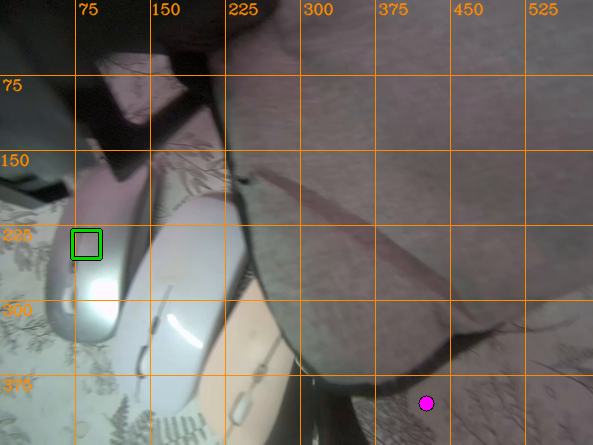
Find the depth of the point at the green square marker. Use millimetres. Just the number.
162
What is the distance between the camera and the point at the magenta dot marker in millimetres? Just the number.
119
